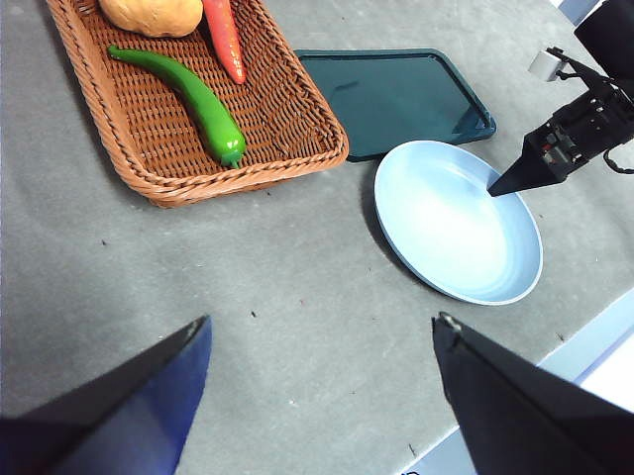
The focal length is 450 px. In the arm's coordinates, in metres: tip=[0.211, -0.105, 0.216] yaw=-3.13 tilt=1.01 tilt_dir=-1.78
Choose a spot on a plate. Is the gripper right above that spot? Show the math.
Plate: pixel (457, 229)
Going straight down, the gripper lands at: (220, 455)
Gap right in the image ≈ 0.221 m
Gap up in the image ≈ 0.232 m
Image right, in the arm's axes = (cos(yaw), sin(yaw)) = (cos(-3.13), sin(-3.13)) = (-1.000, -0.012)
Image up, in the arm's axes = (-sin(yaw), cos(yaw)) = (0.012, -1.000)
Move = gap right * image right + gap up * image up = 0.221 * (-1.000, -0.012) + 0.232 * (0.012, -1.000) = (-0.218, -0.235) m
Goal = tip + move = (0.211, -0.105) + (-0.218, -0.235) = (-0.007, -0.340) m
Distance to move = sqrt((-0.218)^2 + (-0.235)^2) = 0.321 m
Lined up (within 0.02 m)? 0.321 >= 0.02, so no
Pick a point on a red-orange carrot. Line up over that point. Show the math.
Red-orange carrot: pixel (227, 41)
Going straight down, the gripper lands at: (220, 455)
Gap right in the image ≈ -0.050 m
Gap up in the image ≈ 0.364 m
Image right, in the arm's axes = (cos(yaw), sin(yaw)) = (cos(-3.13), sin(-3.13)) = (-1.000, -0.012)
Image up, in the arm's axes = (-sin(yaw), cos(yaw)) = (0.012, -1.000)
Move = gap right * image right + gap up * image up = -0.050 * (-1.000, -0.012) + 0.364 * (0.012, -1.000) = (0.054, -0.363) m
Goal = tip + move = (0.211, -0.105) + (0.054, -0.363) = (0.265, -0.468) m
Distance to move = sqrt(0.054^2 + (-0.363)^2) = 0.367 m
Lined up already (within 0.02 m)? 0.367 >= 0.02, so no
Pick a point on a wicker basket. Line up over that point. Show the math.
Wicker basket: pixel (248, 168)
Going straight down, the gripper lands at: (220, 455)
Gap right in the image ≈ -0.015 m (measured parallel to the ground, though from here the point appears right of the landing spot)
Gap up in the image ≈ 0.182 m
Image right, in the arm's axes = (cos(yaw), sin(yaw)) = (cos(-3.13), sin(-3.13)) = (-1.000, -0.012)
Image up, in the arm's axes = (-sin(yaw), cos(yaw)) = (0.012, -1.000)
Move = gap right * image right + gap up * image up = -0.015 * (-1.000, -0.012) + 0.182 * (0.012, -1.000) = (0.017, -0.182) m
Goal = tip + move = (0.211, -0.105) + (0.017, -0.182) = (0.228, -0.287) m
Distance to move = sqrt(0.017^2 + (-0.182)^2) = 0.183 m
Lined up already (within 0.02 m)? 0.183 >= 0.02, so no
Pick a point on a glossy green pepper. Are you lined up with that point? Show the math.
Glossy green pepper: pixel (189, 99)
Going straight down, the gripper lands at: (220, 455)
Gap right in the image ≈ -0.070 m
Gap up in the image ≈ 0.273 m
Image right, in the arm's axes = (cos(yaw), sin(yaw)) = (cos(-3.13), sin(-3.13)) = (-1.000, -0.012)
Image up, in the arm's axes = (-sin(yaw), cos(yaw)) = (0.012, -1.000)
Move = gap right * image right + gap up * image up = -0.070 * (-1.000, -0.012) + 0.273 * (0.012, -1.000) = (0.073, -0.272) m
Goal = tip + move = (0.211, -0.105) + (0.073, -0.272) = (0.284, -0.377) m
Distance to move = sqrt(0.073^2 + (-0.272)^2) = 0.282 m
Lined up (within 0.02 m)? 0.282 >= 0.02, so no
